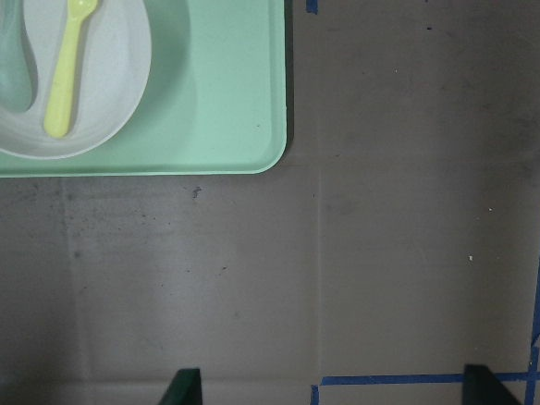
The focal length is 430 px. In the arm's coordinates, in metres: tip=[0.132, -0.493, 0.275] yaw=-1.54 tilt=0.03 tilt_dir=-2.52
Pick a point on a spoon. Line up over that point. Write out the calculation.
Spoon: pixel (58, 113)
Spot straight below the gripper: (308, 246)
Offset right in the picture ≈ -0.229 m
Offset up in the picture ≈ 0.135 m
Picture right, in the arm's axes = (cos(yaw), sin(yaw)) = (cos(-1.54), sin(-1.54)) = (0.031, -1.000)
Picture up, in the arm's axes = (-sin(yaw), cos(yaw)) = (1.000, 0.031)
Move = offset right · picture right + offset up · picture up = -0.229 · (0.031, -1.000) + 0.135 · (1.000, 0.031) = (0.128, 0.233) m
New position = tip + move = (0.132, -0.493) + (0.128, 0.233) = (0.260, -0.260) m
Length of the move = √(0.128² + 0.233²) = 0.266 m
Lined up to begin with (within 0.02 m)? 0.266 ≥ 0.02, so no
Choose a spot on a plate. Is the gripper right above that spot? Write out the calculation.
Plate: pixel (116, 48)
Spot straight below the gripper: (308, 246)
Offset right in the picture ≈ -0.173 m
Offset up in the picture ≈ 0.192 m
Picture right, in the arm's axes = (cos(yaw), sin(yaw)) = (cos(-1.54), sin(-1.54)) = (0.031, -1.000)
Picture up, in the arm's axes = (-sin(yaw), cos(yaw)) = (1.000, 0.031)
Move = offset right · picture right + offset up · picture up = -0.173 · (0.031, -1.000) + 0.192 · (1.000, 0.031) = (0.187, 0.179) m
New position = tip + move = (0.132, -0.493) + (0.187, 0.179) = (0.319, -0.314) m
Length of the move = √(0.187² + 0.179²) = 0.259 m
Lined up (within 0.02 m)? 0.259 ≥ 0.02, so no
